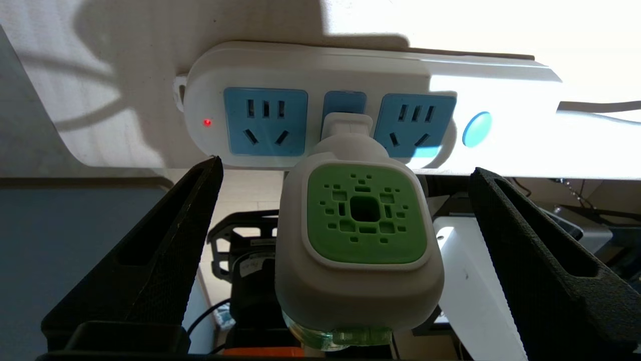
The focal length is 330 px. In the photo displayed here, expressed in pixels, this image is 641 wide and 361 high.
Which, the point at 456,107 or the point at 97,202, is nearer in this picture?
the point at 456,107

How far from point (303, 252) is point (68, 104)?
0.15 m

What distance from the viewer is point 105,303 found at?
0.217ft

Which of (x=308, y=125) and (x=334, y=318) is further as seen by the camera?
(x=308, y=125)

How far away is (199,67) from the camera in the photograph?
134mm

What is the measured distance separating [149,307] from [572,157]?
258mm

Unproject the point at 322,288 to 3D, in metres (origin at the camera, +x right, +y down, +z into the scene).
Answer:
(-0.001, 0.027, 0.085)

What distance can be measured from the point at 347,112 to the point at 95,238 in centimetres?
126.1

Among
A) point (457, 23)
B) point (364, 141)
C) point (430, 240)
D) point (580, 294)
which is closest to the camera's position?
point (580, 294)

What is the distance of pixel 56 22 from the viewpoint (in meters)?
0.14

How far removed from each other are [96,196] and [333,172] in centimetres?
138.3

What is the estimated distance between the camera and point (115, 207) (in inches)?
46.18

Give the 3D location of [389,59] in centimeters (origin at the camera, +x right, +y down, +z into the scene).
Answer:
(2.8, -5.4, 14.0)

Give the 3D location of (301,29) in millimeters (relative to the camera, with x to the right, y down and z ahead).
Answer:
(-11, -70, 147)

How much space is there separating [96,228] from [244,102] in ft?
4.13

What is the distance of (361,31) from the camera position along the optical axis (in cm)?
14.9

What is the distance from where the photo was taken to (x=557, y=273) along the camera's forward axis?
0.08m

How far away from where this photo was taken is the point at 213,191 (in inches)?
4.48

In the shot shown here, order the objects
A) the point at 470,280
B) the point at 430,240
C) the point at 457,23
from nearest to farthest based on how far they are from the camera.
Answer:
the point at 430,240 → the point at 457,23 → the point at 470,280

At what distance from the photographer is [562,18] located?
0.503 feet

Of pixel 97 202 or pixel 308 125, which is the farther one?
pixel 97 202

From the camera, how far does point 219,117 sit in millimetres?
137

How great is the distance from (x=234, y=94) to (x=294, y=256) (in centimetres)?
7.6
